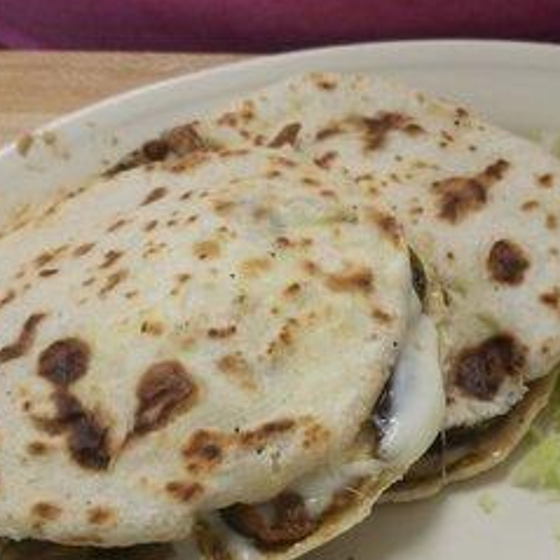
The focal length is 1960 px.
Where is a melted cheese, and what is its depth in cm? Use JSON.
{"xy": [413, 394], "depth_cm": 45.2}
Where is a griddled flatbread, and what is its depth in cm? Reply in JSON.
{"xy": [172, 371], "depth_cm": 44.7}
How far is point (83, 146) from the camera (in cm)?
56.8
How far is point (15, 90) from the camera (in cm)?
61.7
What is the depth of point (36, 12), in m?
0.622
